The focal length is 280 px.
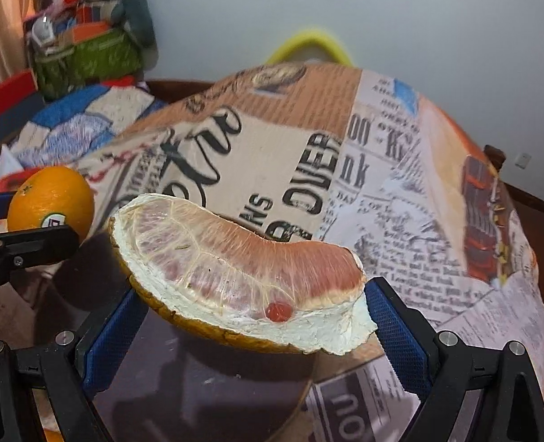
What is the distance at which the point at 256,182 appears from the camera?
283mm

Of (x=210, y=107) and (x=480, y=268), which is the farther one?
(x=210, y=107)

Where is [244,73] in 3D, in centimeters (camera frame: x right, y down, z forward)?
(-5.3, -30.1, 51.2)

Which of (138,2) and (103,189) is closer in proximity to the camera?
(103,189)

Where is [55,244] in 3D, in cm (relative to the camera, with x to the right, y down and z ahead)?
(-10.6, 1.3, 10.7)

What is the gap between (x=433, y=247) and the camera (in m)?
0.236

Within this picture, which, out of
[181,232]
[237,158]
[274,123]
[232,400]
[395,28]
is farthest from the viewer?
[395,28]

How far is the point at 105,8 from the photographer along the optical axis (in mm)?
928

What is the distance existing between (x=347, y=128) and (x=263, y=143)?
11.5 cm

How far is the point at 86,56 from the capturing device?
0.949 metres

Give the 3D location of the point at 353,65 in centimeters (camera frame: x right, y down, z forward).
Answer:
(38.3, -69.7, 108.2)

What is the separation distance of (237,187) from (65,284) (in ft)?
0.608

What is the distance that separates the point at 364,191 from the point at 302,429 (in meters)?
0.243

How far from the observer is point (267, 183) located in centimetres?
28.4

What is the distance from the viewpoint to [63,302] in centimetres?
15.5

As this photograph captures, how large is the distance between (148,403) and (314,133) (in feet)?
1.054

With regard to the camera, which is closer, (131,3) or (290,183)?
(290,183)

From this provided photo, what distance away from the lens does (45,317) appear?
13.9 cm

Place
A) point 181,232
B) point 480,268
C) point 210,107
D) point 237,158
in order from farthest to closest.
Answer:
point 210,107
point 237,158
point 480,268
point 181,232

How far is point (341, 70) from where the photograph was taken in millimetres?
420

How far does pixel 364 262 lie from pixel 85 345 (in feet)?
0.675

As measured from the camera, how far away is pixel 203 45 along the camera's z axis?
47.26 inches

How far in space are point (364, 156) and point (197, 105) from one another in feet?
0.970
